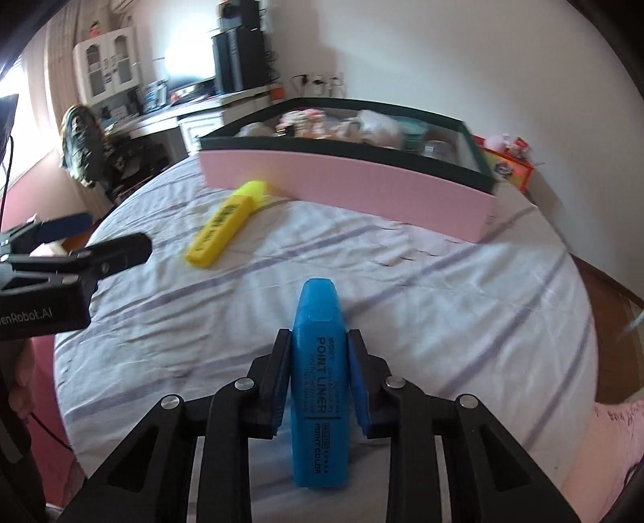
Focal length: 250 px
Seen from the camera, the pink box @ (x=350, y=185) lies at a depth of 7.4 inches.
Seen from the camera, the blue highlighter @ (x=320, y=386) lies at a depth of 3.6 inches.
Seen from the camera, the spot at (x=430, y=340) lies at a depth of 4.7 inches.
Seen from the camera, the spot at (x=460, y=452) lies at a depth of 1.8 inches.
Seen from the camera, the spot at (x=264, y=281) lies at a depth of 6.1 inches.
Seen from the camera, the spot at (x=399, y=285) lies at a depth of 5.8 inches.
